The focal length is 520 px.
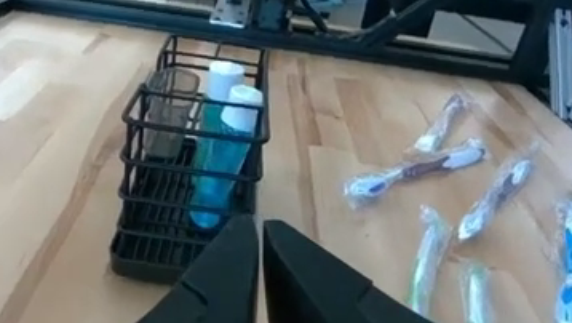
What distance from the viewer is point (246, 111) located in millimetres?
310

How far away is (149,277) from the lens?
298 mm

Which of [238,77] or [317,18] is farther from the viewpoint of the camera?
[317,18]

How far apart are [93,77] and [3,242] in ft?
0.88

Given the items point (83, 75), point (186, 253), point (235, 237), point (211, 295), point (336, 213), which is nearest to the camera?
point (211, 295)

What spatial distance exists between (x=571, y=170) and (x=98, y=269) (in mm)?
469

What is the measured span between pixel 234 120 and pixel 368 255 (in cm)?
13.3

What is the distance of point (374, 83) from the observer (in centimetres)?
65.8

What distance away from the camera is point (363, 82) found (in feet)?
2.15

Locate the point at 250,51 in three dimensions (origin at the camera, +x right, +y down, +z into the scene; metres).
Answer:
(-0.049, -0.143, 0.671)

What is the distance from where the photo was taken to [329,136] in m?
0.51

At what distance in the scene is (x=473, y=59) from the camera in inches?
30.46

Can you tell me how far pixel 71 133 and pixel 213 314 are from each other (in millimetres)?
396

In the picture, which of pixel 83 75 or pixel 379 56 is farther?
pixel 379 56

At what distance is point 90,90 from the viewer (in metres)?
0.49

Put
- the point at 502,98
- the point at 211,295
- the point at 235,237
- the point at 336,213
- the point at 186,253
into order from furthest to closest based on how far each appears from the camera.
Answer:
1. the point at 502,98
2. the point at 336,213
3. the point at 186,253
4. the point at 235,237
5. the point at 211,295

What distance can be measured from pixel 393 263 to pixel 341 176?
106mm

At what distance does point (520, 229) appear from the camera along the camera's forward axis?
1.419 ft

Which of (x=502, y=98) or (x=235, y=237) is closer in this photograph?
(x=235, y=237)

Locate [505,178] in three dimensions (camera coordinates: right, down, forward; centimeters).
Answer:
(19.5, 1.5, 49.9)

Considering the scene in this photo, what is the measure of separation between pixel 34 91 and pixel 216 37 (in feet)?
0.95

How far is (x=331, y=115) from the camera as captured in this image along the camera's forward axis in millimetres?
553

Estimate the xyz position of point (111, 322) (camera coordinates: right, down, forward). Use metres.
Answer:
(-0.094, 0.086, 0.268)
